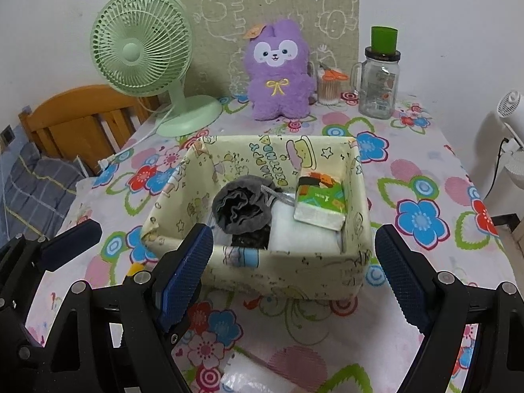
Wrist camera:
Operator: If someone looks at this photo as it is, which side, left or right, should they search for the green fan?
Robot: left
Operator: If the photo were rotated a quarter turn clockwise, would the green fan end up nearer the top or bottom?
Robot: top
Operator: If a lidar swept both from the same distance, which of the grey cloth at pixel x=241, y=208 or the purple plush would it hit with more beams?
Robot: the purple plush
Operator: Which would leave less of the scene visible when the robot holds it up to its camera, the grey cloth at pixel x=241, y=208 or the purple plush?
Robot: the purple plush
